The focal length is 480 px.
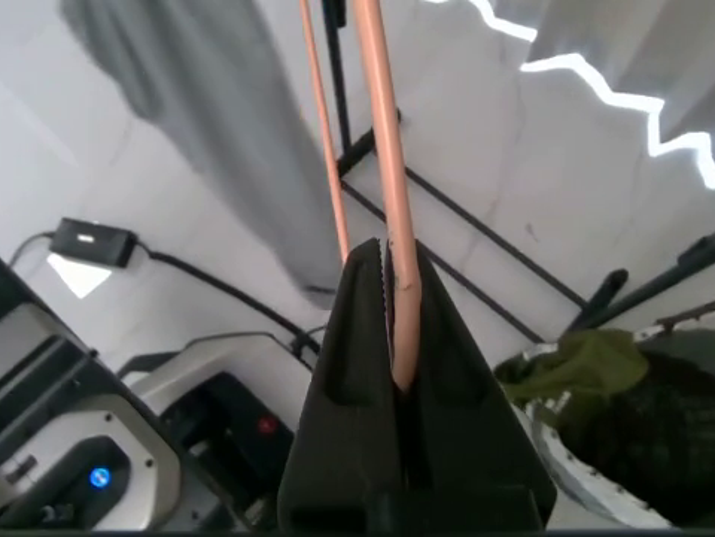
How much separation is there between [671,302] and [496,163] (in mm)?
536

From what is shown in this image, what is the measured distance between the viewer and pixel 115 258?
4.061 ft

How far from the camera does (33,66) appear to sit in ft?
5.05

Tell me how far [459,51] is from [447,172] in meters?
0.40

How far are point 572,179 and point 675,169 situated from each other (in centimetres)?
26.2

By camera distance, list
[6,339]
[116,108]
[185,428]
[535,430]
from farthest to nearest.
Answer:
[116,108], [185,428], [535,430], [6,339]

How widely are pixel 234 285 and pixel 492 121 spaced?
828mm

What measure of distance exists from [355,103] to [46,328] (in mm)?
1103

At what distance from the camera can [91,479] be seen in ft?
1.41

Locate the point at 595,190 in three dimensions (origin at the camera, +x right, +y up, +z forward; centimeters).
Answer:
(61.3, 20.2, 124.8)

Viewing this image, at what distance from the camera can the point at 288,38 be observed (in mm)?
1489

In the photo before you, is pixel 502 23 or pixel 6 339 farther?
pixel 502 23

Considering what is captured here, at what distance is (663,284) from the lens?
2.520 feet

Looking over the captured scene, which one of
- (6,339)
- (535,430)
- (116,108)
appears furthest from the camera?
(116,108)

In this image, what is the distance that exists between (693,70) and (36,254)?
68.25 inches

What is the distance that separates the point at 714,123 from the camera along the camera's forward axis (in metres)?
1.18

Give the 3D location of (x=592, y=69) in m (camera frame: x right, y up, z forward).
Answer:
(0.648, 0.549, 1.331)

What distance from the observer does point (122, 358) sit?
117.7 centimetres

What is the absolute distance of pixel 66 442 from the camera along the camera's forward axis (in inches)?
17.00

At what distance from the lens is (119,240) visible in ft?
4.10

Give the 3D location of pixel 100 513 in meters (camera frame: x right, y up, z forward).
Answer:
(-0.230, -0.220, 0.419)

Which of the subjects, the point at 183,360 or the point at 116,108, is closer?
the point at 183,360

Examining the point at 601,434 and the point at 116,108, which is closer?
the point at 601,434
